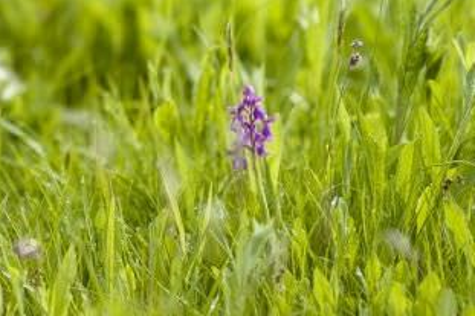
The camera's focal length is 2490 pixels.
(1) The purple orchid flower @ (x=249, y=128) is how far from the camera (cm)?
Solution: Looks like 179 cm.
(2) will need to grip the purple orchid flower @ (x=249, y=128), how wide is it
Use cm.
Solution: roughly 3 cm
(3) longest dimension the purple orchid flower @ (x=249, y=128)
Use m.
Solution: I'd put the purple orchid flower @ (x=249, y=128) at 0.06 m.
